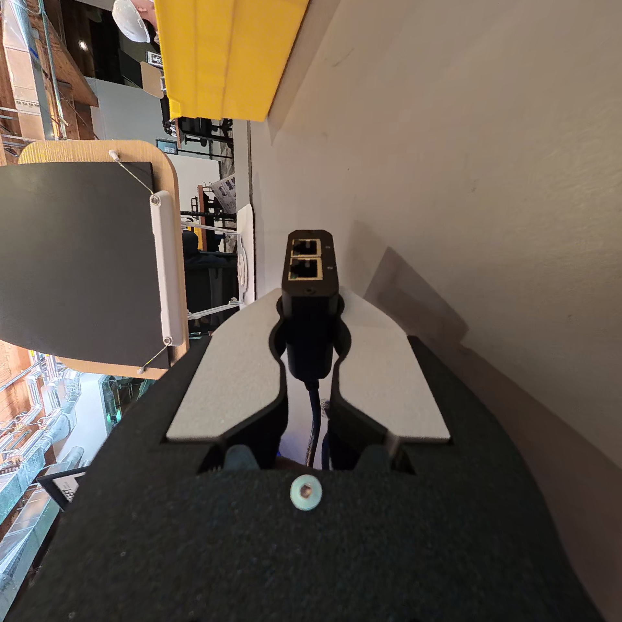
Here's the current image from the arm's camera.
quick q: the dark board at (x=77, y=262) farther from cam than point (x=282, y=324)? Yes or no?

Yes.

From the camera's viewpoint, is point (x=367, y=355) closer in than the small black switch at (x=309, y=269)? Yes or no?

Yes.

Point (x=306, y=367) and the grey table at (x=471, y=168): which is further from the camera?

point (x=306, y=367)

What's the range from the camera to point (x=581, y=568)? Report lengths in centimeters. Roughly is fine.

7

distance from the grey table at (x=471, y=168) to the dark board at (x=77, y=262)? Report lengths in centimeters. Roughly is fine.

50

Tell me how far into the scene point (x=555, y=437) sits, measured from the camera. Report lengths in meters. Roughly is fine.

0.07

